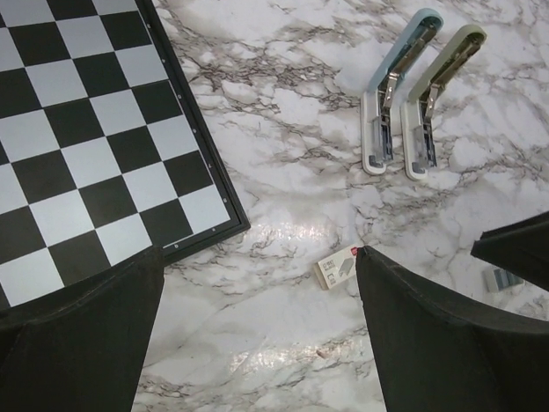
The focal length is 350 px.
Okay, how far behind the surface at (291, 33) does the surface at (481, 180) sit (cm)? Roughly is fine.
7 centimetres
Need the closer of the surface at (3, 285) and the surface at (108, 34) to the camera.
the surface at (3, 285)
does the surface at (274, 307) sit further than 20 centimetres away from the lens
yes
